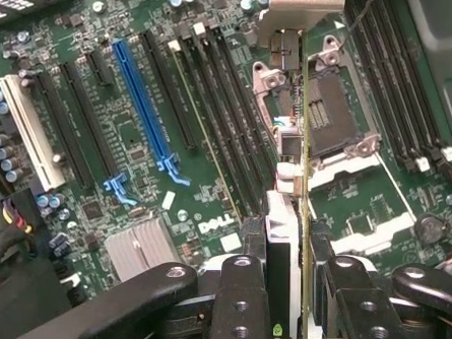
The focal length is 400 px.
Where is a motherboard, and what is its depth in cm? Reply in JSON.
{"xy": [151, 100], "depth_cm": 29.3}
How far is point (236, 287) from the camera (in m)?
0.09
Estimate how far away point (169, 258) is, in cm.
29.4
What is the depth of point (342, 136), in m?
0.30
